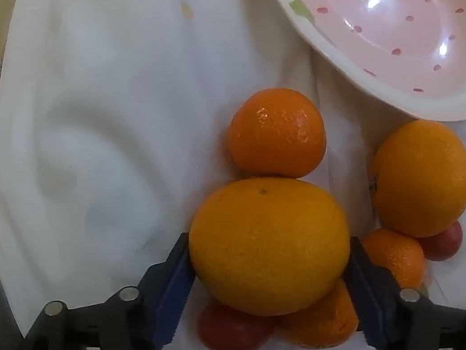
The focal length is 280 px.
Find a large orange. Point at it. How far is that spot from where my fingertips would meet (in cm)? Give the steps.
Where the fingertips would meet: pixel (267, 241), depth ≈ 13.1 cm
Large orange: pixel (267, 241), depth ≈ 8.9 cm
Forward = object depth - fingertip depth = 8.9 - 13.1 = -4.2 cm
Right of the fingertips ≈ 0.0 cm
Down from the fingertips ≈ -1.1 cm
Distance = √(forward² + right² + down²) = √((-4.2)² + 0.0² + (-1.1)²) = 4.3 cm
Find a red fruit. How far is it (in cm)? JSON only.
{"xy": [228, 332], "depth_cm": 10.5}
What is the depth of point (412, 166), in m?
0.115
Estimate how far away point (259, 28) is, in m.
0.133
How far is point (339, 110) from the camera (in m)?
0.147
